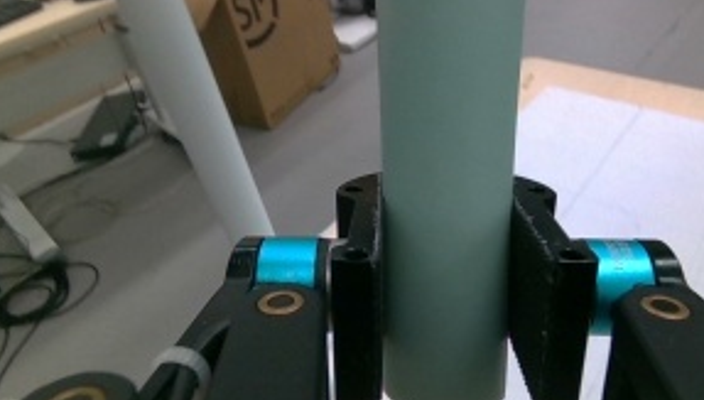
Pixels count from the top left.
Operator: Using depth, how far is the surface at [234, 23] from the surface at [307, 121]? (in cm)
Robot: 44.7
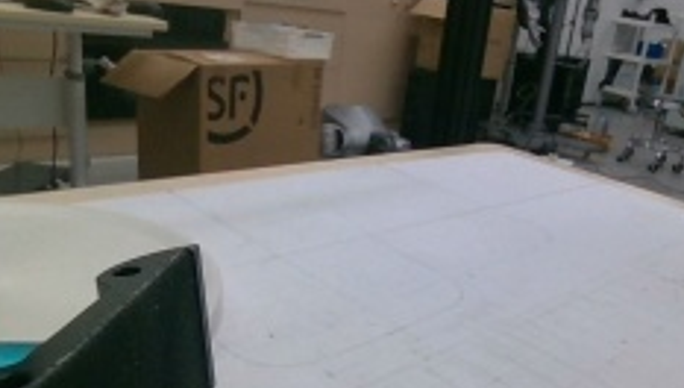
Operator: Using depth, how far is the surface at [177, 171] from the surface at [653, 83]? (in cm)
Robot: 433.8
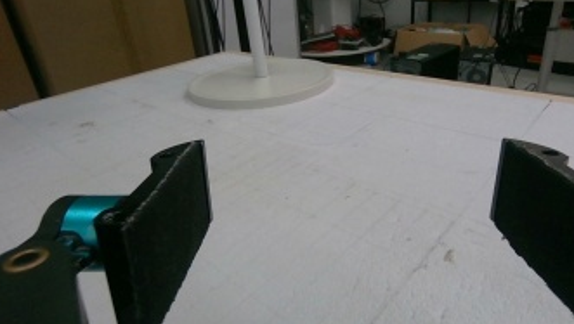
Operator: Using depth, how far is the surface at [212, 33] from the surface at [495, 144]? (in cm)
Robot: 149.1
